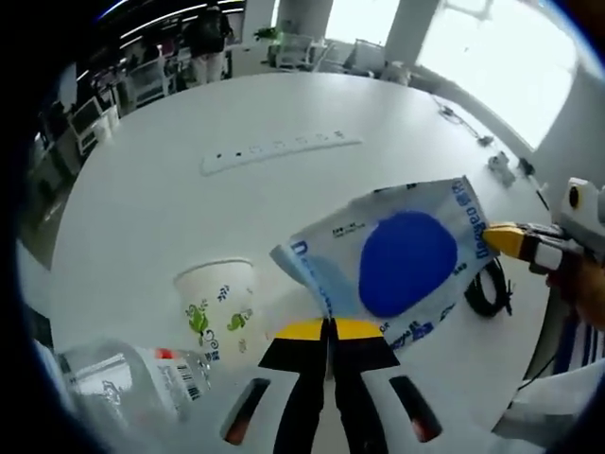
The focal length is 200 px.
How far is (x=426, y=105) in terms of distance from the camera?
730 millimetres

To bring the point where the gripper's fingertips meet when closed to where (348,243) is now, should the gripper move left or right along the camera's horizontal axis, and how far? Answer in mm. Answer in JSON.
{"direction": "right", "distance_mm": 21}

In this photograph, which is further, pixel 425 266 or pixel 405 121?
pixel 405 121

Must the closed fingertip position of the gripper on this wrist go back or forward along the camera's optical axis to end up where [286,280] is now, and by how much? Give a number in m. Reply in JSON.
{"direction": "forward", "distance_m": 0.073}

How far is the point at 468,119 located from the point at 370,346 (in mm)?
1485

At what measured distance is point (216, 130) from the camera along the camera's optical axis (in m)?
0.324

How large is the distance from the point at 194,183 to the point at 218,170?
43 millimetres

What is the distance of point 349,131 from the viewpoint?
382mm

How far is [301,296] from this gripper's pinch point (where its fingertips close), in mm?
70

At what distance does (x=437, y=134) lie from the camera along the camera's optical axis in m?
0.509

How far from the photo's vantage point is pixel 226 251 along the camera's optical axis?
0.202 meters

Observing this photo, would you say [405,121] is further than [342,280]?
Yes

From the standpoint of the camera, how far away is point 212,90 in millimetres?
468

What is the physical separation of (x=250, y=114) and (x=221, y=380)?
1.552 ft

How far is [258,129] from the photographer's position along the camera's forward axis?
1.117ft

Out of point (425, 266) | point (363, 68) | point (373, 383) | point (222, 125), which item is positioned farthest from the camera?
point (363, 68)

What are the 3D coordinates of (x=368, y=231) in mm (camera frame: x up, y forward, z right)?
(1, 142, 33)

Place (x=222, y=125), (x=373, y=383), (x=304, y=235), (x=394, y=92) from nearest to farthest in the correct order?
(x=373, y=383) < (x=304, y=235) < (x=222, y=125) < (x=394, y=92)

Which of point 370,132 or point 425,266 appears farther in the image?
point 370,132

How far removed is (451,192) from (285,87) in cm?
59.3

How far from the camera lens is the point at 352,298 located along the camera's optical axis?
131mm

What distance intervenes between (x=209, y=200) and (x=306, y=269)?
0.620 feet

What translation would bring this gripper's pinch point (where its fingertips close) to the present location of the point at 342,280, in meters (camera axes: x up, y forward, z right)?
(0.019, 0.007, 0.016)

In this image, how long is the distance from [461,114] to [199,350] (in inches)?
62.17

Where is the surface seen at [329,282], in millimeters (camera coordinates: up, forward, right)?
(-32, 128, 5)

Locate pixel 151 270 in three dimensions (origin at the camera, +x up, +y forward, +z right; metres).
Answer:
(-0.043, 0.168, -0.199)

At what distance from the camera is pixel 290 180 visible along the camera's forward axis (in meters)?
0.275
